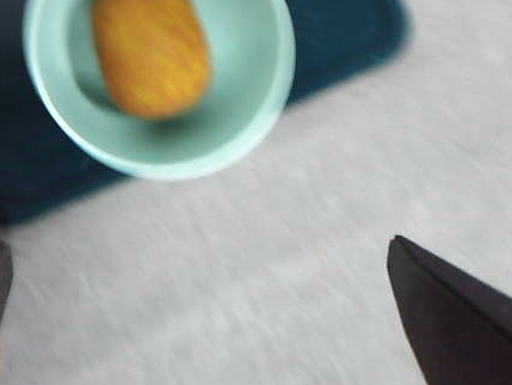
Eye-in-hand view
How far is the teal bowl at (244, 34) displaced sideways from the gripper fingers?
About 2.1cm right, I think.
To aim at the teal bowl, must I shift up or down in what my camera sees?
Up, in the camera frame.
How far is it, along the gripper's heading, from the fingertips to the teal bowl?
17.8cm from the fingertips.
